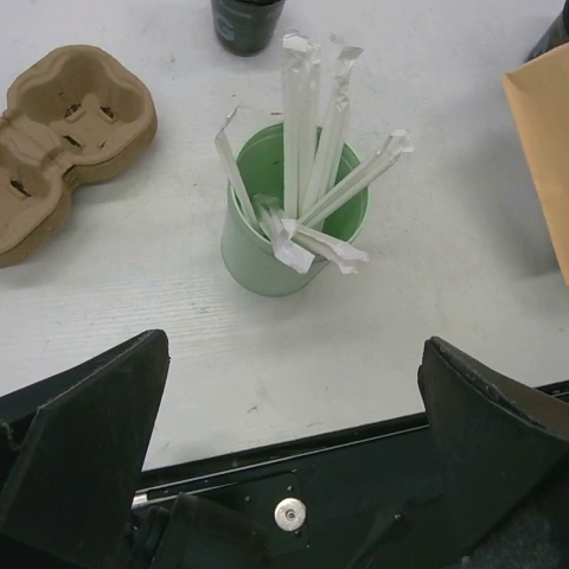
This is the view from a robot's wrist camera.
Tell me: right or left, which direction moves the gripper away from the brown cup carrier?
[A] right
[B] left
A
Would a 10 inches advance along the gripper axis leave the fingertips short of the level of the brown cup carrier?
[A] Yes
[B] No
A
